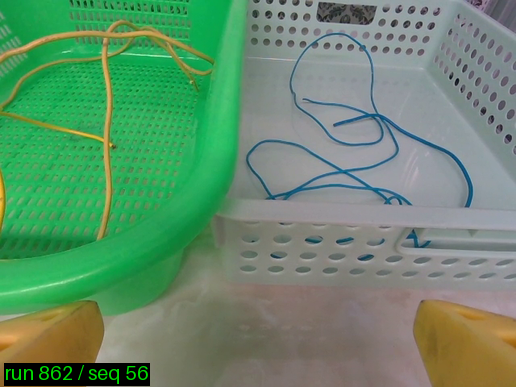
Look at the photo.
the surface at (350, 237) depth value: 146 mm
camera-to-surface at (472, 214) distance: 125 mm
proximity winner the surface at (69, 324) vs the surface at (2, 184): The surface at (69, 324)
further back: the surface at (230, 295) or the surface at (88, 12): The surface at (88, 12)
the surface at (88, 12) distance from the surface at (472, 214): 408 mm
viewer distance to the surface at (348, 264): 166 mm
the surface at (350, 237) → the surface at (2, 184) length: 234 mm
